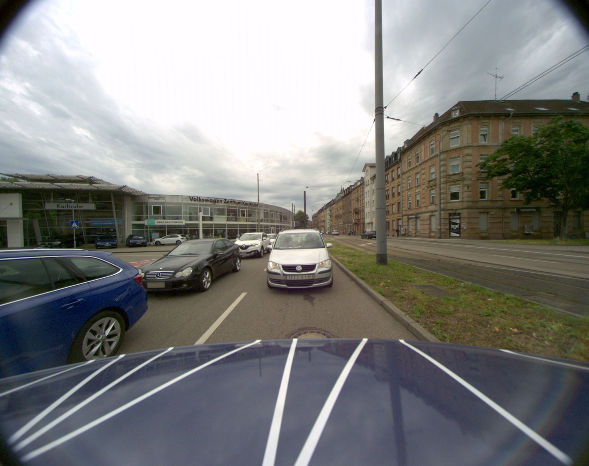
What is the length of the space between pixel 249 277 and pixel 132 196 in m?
30.6

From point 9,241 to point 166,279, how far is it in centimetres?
3454

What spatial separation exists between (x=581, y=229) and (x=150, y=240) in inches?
2254

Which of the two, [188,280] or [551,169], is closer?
[188,280]

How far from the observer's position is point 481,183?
25851 millimetres

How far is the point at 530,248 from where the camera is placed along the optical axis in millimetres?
15769

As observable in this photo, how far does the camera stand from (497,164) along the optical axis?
65.9 feet

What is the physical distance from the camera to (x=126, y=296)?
294 centimetres

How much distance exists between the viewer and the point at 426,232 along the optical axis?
3113 centimetres

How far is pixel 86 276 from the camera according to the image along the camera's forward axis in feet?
8.56

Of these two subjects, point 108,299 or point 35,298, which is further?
point 108,299

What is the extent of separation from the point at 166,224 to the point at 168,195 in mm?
4199

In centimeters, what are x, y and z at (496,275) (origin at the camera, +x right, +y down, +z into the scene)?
(695, 139, 714)

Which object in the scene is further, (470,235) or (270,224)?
(270,224)

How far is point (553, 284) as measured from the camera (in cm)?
599

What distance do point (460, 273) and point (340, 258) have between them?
17.0ft

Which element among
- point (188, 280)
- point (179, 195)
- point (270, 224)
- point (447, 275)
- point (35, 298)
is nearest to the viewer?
point (35, 298)

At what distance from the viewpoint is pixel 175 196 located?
30699 millimetres

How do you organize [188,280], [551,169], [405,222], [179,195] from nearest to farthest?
[188,280] < [551,169] < [179,195] < [405,222]

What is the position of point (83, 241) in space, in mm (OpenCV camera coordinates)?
(-26533, 729, 25823)

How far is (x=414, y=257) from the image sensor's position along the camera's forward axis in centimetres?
1203

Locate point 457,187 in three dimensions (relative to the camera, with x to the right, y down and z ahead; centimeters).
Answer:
(2081, -609, 2662)

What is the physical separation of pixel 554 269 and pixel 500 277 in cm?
348
